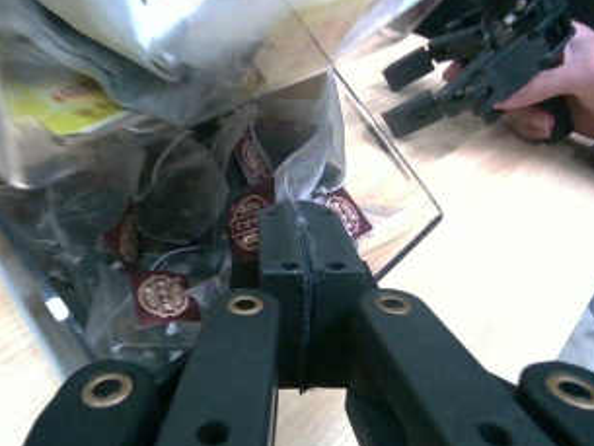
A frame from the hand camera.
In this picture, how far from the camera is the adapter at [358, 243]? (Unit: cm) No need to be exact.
no adapter visible

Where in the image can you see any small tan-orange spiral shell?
not found

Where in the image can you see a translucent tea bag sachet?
[308, 166]

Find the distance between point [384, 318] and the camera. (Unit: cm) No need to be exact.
7 cm

